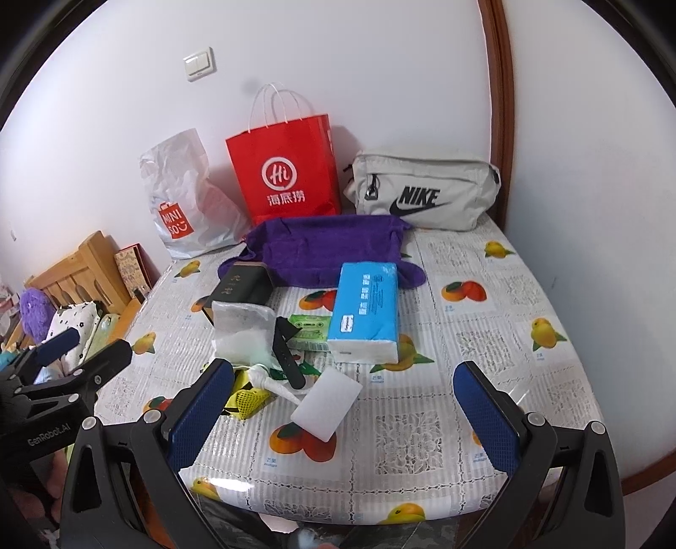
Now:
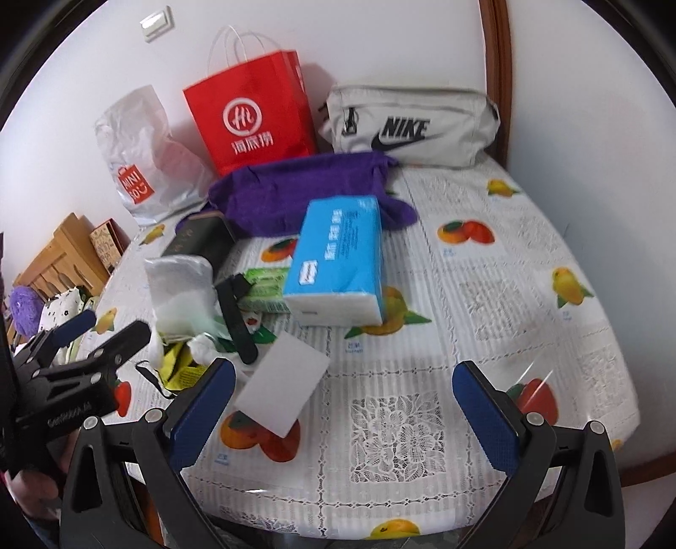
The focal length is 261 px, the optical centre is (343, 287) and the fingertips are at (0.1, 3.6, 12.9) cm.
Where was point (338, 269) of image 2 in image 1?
[369, 322]
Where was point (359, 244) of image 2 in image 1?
[384, 303]
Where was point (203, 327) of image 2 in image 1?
[260, 359]
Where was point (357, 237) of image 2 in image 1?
[382, 297]
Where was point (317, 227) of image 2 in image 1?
[352, 288]
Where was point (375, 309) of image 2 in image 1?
[394, 352]
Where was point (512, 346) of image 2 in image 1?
[494, 379]
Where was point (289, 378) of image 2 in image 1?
[333, 399]
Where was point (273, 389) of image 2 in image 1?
[318, 408]
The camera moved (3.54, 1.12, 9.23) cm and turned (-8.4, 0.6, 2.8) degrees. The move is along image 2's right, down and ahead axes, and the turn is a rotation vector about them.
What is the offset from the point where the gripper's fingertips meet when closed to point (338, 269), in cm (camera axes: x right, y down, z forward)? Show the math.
Same point in image 1: (369, 322)
Lens distortion: small
Corrected for the turn = (369, 322) rotated by (8.4, -0.6, -2.8) degrees = (367, 282)
Parallax in x = 367 - 338 = 29 px
Pixels from centre = 367 - 343 = 24 px
Depth = (focal length · move right - pixels from centre · move ahead) / parallax = (261 · 3.54 - 24 · 9.23) / 29 = (923.94 - 221.52) / 29 = 702.42 / 29 = 24.2 cm
Right of the camera = (x - centre x) · depth / focal length = (338 - 343) · 24.2 / 261 = -0.5 cm
Down from the camera = (y - centre y) · depth / focal length = (269 - 287) · 24.2 / 261 = -1.7 cm
From the fingertips = (right, down, depth) - fingertips = (-0.5, -1.7, 24.2) - (0.1, 3.6, 12.9) = (-0.6, -5.3, 11.3) cm
Would closing now pinch that exact spot? no
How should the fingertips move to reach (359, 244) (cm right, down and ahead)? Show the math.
Same point in image 1: (384, 303)
Lens distortion: small
Corrected for the turn = (384, 303) rotated by (8.4, -0.6, -2.8) degrees = (381, 263)
Parallax in x = 381 - 359 = 22 px
Pixels from centre = 381 - 343 = 38 px
Depth = (focal length · move right - pixels from centre · move ahead) / parallax = (261 · 3.54 - 38 · 9.23) / 22 = (923.94 - 350.74) / 22 = 573.2 / 22 = 26.1 cm
Right of the camera = (x - centre x) · depth / focal length = (359 - 343) · 26.1 / 261 = 1.6 cm
Down from the camera = (y - centre y) · depth / focal length = (244 - 287) · 26.1 / 261 = -4.3 cm
From the fingertips = (right, down, depth) - fingertips = (1.6, -4.3, 26.1) - (0.1, 3.6, 12.9) = (1.5, -7.9, 13.2) cm
Would closing now pinch that exact spot? no
